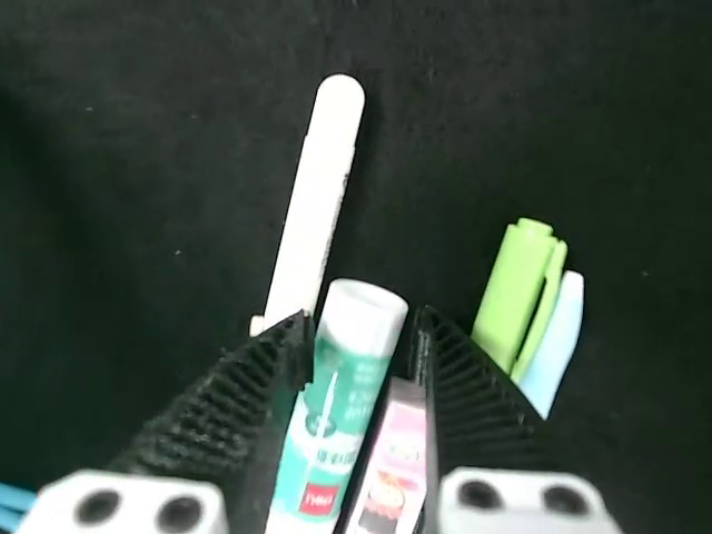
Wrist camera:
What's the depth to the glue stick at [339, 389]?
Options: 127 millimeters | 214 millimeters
127 millimeters
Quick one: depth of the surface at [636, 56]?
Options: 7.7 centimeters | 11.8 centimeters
11.8 centimeters
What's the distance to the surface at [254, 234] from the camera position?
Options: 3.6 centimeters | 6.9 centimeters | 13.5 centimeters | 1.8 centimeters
13.5 centimeters
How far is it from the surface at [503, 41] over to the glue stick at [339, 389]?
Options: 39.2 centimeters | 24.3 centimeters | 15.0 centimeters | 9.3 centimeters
9.3 centimeters
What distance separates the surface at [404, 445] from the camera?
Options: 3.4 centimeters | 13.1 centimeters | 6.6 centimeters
13.1 centimeters
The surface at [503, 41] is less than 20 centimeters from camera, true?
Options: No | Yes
Yes
